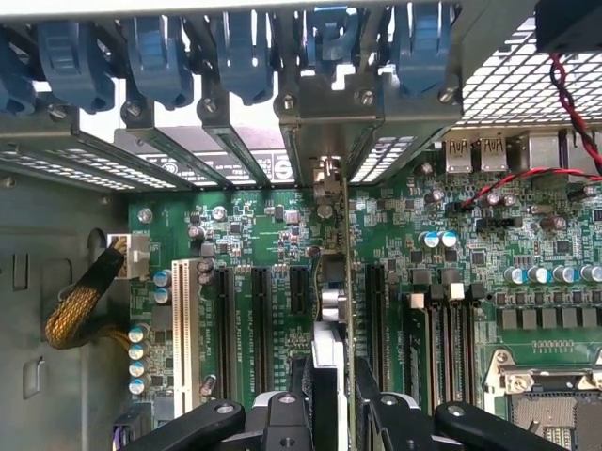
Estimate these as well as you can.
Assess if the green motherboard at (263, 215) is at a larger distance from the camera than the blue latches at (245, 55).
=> yes
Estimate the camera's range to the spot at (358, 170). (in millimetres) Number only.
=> 158
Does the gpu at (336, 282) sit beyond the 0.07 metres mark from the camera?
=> yes
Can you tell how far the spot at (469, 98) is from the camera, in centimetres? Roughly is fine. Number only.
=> 14
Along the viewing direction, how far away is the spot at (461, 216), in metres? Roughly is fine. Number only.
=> 0.20
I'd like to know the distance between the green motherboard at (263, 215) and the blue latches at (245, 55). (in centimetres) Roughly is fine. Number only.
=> 13
